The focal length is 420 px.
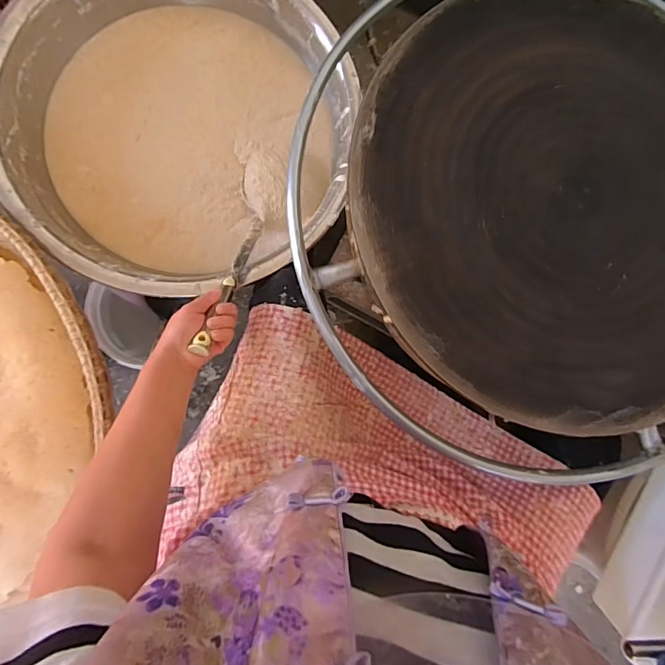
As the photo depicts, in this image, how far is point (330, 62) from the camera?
0.495m

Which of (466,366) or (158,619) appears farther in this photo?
(466,366)

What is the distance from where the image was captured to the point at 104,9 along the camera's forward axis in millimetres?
625

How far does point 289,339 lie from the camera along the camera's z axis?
56.7cm

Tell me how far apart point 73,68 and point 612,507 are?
121.6 cm

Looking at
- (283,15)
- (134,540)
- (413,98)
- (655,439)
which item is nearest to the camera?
(134,540)

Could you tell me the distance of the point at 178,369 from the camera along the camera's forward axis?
1.645 feet

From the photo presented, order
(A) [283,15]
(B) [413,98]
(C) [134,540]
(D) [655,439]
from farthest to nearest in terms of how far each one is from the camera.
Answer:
1. (A) [283,15]
2. (D) [655,439]
3. (B) [413,98]
4. (C) [134,540]

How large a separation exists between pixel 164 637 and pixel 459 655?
161 millimetres

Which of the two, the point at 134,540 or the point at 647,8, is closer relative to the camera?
the point at 134,540

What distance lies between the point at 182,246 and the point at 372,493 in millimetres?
487

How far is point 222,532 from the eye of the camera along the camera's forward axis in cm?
32.3

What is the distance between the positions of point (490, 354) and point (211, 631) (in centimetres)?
37.5

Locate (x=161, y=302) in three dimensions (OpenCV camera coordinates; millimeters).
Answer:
(-345, -72, 857)

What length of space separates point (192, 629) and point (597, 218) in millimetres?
563

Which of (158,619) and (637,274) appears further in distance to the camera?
(637,274)

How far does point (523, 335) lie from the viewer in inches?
19.61

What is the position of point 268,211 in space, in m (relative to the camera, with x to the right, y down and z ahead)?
(-0.104, -0.206, 0.668)

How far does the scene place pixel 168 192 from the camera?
2.279ft

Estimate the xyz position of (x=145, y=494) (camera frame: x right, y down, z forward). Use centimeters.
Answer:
(-17.3, 14.4, 42.0)

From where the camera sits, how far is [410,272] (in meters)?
0.477

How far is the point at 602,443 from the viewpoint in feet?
2.117

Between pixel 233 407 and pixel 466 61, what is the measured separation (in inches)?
20.57
